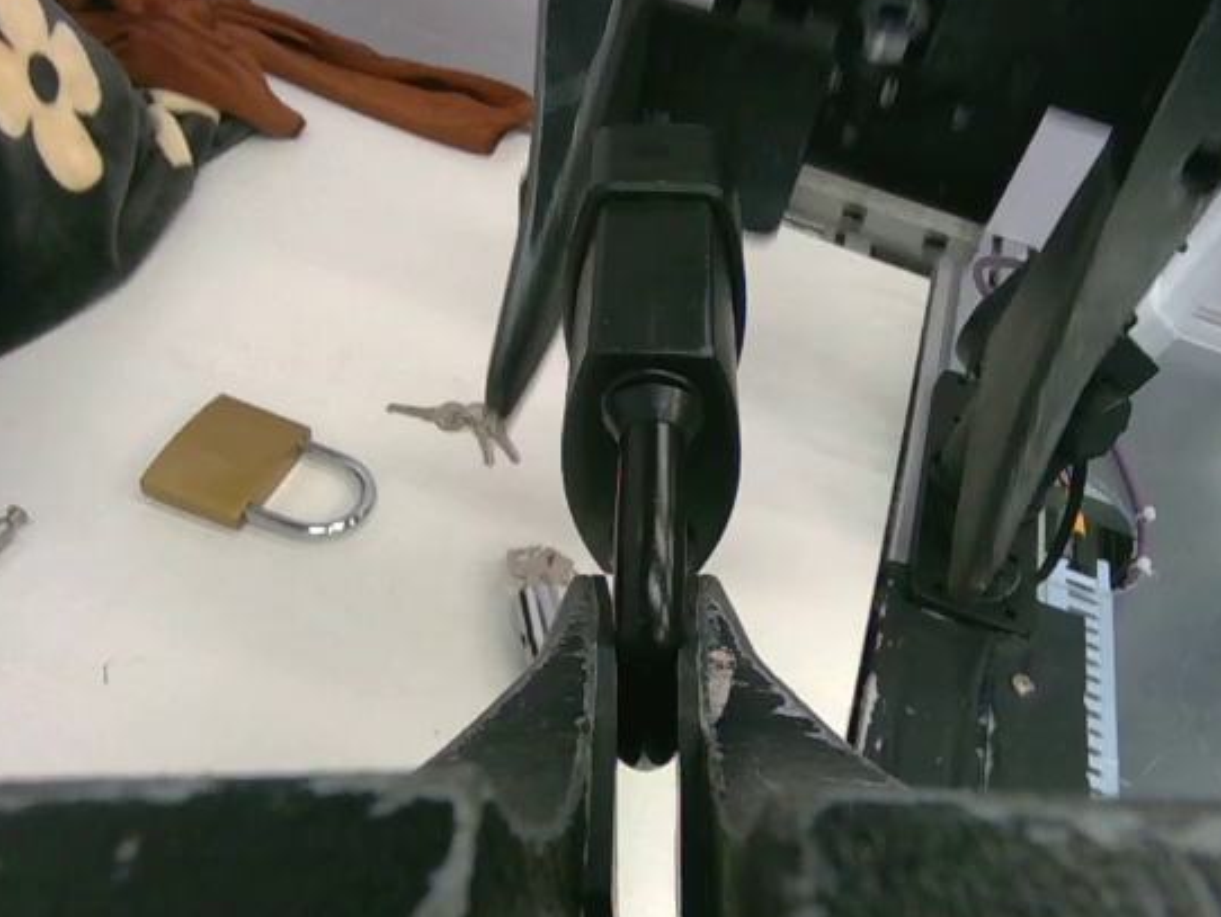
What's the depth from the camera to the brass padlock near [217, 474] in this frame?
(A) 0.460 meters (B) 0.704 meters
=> A
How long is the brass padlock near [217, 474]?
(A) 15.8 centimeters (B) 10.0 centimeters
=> B
